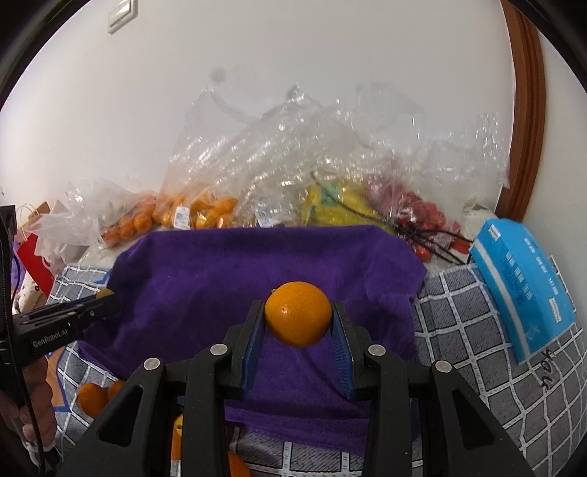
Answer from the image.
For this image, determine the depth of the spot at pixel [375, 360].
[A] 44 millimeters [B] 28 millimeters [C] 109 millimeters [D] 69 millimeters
D
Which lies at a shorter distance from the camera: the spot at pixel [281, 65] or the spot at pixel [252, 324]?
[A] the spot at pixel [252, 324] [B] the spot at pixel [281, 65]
A
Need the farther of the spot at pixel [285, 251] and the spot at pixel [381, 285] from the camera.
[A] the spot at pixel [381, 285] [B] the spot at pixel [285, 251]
B
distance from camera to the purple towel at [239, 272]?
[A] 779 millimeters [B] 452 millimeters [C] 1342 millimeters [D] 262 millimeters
D
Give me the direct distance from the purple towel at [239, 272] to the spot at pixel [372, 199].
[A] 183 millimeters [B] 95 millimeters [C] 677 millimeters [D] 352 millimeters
A
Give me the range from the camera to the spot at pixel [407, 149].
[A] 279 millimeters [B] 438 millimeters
A
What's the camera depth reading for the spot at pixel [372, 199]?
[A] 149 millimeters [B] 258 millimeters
B
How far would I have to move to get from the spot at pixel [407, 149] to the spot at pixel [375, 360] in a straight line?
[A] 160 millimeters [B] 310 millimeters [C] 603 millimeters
B
